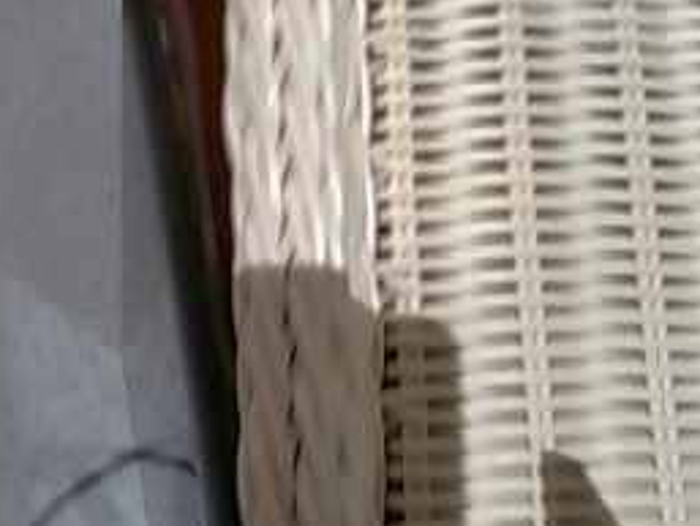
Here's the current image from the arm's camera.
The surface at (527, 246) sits 218 millimeters from the camera.
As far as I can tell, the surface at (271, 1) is 179 millimeters from the camera.
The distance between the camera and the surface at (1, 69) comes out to 601 millimeters.
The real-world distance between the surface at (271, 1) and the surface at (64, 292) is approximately 419 millimeters.
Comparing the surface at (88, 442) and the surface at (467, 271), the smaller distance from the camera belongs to the surface at (467, 271).
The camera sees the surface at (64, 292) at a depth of 569 millimeters.
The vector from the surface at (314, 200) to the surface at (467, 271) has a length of 56 millimeters.
